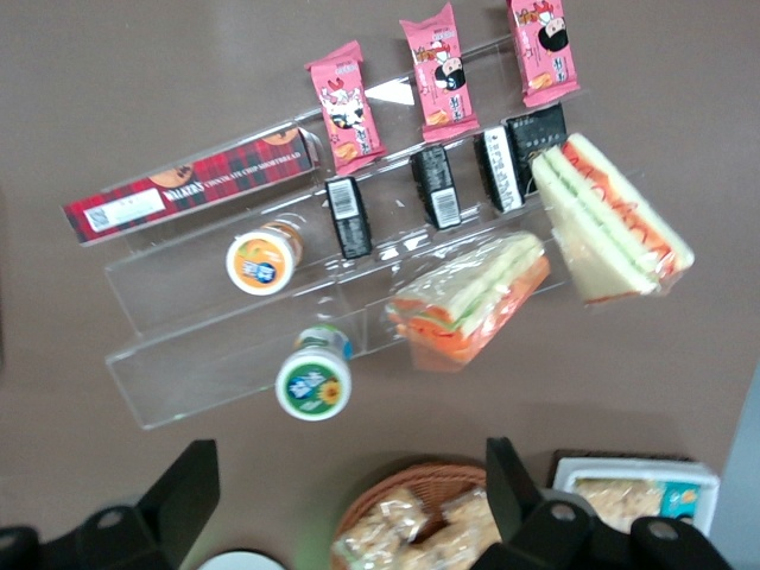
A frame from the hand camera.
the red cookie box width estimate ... 4.5 cm
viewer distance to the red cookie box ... 42.3 cm
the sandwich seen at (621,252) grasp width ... 7.5 cm
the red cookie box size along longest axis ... 24.2 cm
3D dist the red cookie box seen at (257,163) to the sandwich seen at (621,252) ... 31.7 cm
